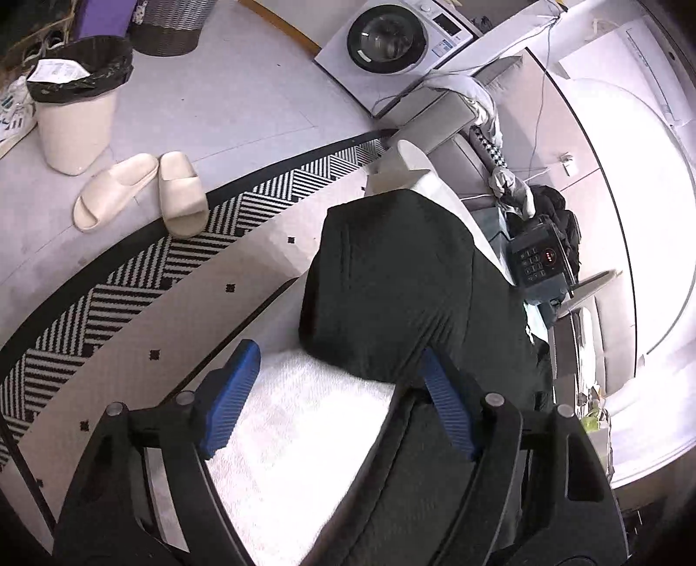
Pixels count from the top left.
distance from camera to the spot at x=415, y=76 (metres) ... 1.33
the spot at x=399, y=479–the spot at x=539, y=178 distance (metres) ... 2.41
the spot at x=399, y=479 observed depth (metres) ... 0.14
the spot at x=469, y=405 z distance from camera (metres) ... 0.07
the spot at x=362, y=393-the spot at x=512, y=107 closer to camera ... spot at x=362, y=393
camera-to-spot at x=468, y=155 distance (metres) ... 1.32
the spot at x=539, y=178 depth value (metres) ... 1.67
